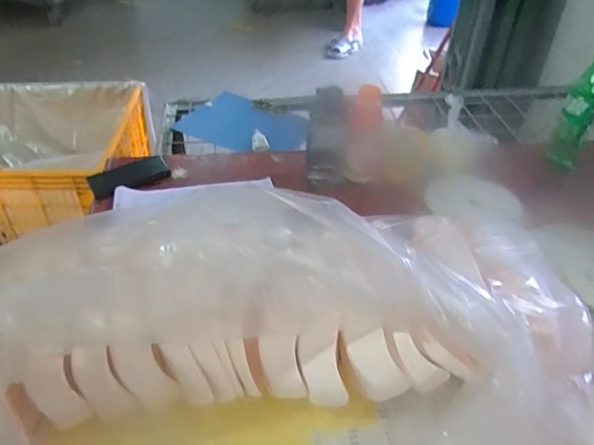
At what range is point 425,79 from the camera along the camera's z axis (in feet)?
7.56

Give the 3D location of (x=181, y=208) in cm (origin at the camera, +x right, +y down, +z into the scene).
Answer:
(-14.8, -1.8, 60.9)

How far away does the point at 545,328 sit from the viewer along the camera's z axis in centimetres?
64.9

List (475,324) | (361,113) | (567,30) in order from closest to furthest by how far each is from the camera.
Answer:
1. (475,324)
2. (361,113)
3. (567,30)

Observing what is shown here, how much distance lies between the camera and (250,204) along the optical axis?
614mm

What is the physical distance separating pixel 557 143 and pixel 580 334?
53.1 cm

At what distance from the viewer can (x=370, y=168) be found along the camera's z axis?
3.197 feet

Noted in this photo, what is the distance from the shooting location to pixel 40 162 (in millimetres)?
1269

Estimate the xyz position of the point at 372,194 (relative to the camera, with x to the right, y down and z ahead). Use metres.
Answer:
(0.146, -0.057, 0.988)

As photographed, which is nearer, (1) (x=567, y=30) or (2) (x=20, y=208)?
(2) (x=20, y=208)

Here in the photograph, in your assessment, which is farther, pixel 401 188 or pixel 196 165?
pixel 196 165

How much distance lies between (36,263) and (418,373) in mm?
490

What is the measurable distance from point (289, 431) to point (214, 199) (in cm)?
29.9

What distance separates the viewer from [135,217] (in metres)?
0.61

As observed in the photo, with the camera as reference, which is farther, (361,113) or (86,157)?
(86,157)

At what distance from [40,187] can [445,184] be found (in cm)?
90.9

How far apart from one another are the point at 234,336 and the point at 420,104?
103.0 centimetres

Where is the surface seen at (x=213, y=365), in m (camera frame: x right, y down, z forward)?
(-0.101, 0.171, 0.582)

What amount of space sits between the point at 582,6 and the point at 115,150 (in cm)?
139.5

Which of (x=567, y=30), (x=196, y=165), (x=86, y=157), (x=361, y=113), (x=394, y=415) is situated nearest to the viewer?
(x=394, y=415)

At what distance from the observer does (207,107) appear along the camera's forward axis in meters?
1.27

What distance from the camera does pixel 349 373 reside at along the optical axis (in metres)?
0.63

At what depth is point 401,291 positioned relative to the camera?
0.60 m
